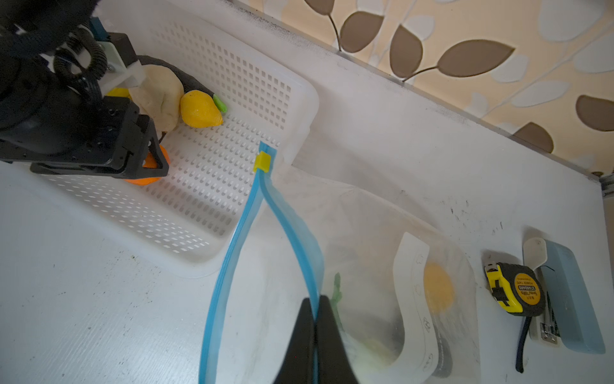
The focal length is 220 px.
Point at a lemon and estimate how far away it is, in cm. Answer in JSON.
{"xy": [199, 109], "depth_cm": 32.4}
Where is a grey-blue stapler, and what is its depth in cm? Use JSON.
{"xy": [564, 299], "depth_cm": 30.9}
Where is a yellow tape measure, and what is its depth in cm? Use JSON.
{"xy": [518, 292], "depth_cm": 31.9}
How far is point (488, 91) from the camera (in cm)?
44.3
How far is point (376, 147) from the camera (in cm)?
40.7
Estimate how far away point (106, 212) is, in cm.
21.4
